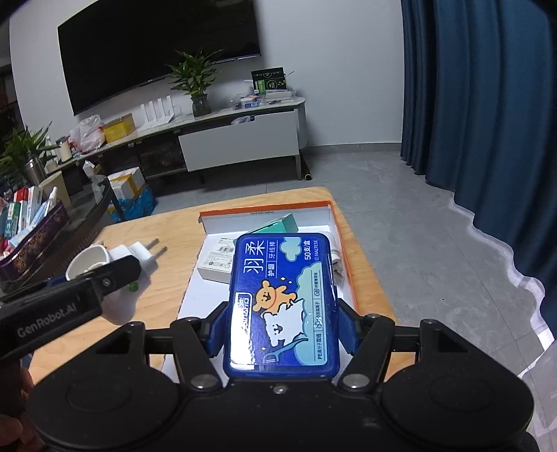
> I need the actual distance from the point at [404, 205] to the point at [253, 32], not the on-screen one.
128.2 cm.
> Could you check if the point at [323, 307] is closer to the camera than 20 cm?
Yes.
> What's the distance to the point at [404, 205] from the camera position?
115.7 cm.
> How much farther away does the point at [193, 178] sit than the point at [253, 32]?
52.3 cm.
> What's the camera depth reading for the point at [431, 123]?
118.0 cm.
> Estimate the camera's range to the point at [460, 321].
63.4 cm.
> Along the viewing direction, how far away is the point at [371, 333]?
8.0 cm.
